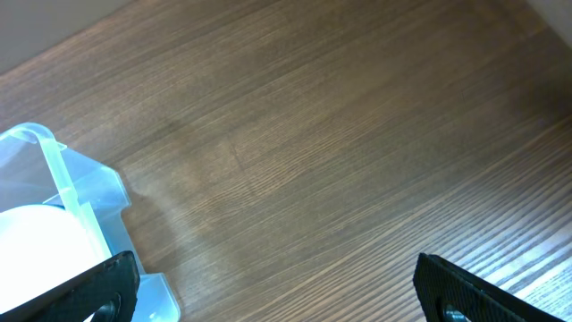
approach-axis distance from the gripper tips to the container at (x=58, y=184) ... 0.17 m
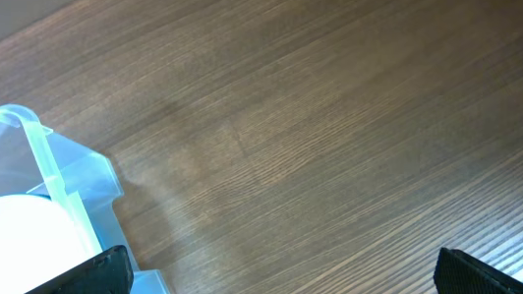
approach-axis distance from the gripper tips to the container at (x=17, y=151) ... 0.23 m
